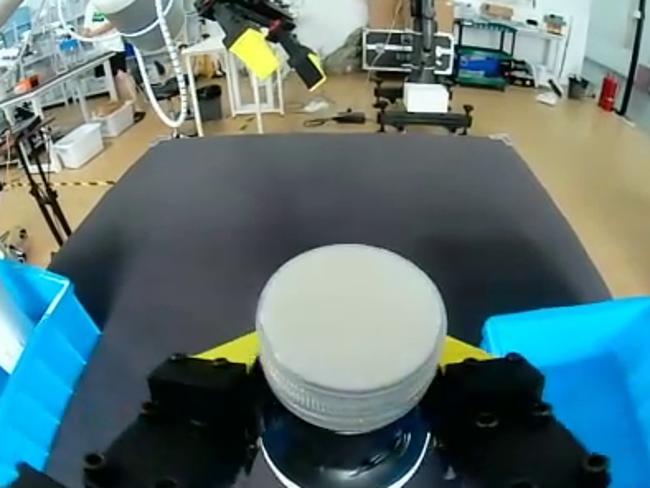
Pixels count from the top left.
the surface at (581, 142) further than 500 cm from cam no
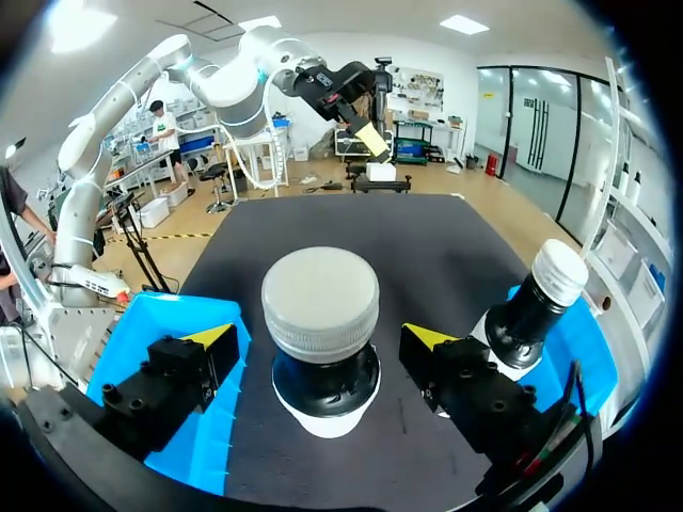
the surface at (353, 94) further than 40 cm from cam no
